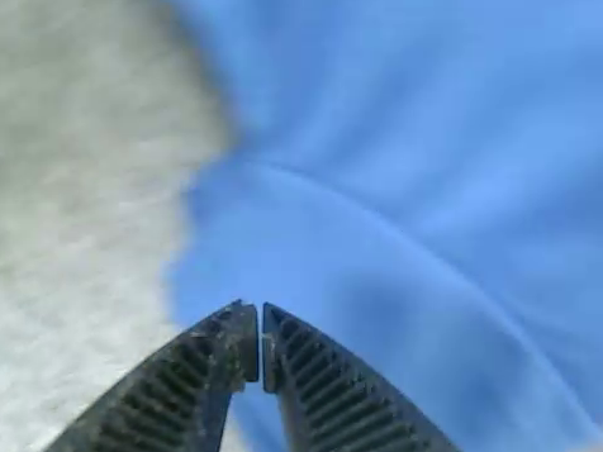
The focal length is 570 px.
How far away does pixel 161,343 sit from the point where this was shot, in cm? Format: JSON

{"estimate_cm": 17.1}

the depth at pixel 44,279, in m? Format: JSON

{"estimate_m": 0.163}

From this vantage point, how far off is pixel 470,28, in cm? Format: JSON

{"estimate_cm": 14.9}

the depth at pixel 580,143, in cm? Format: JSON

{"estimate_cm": 15.9}

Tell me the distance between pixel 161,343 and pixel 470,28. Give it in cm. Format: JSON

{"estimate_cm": 12.2}

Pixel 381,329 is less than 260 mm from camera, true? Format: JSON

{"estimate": true}

